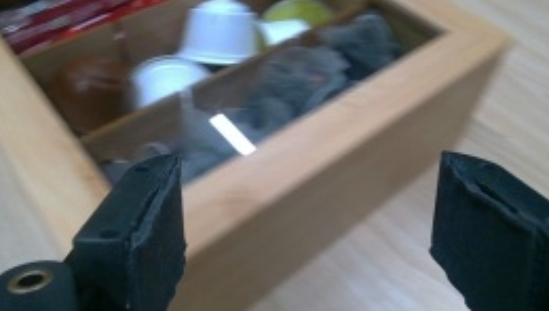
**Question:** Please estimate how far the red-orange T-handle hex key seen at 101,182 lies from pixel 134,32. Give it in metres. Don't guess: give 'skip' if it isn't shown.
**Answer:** skip

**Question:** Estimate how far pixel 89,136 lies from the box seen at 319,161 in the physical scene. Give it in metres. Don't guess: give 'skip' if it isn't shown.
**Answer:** ~0.100 meters.

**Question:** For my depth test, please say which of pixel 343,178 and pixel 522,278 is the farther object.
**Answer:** Pixel 343,178.

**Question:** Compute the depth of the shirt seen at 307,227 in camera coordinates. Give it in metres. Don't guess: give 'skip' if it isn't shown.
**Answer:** skip

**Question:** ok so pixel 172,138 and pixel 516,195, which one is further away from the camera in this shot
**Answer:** Pixel 172,138.

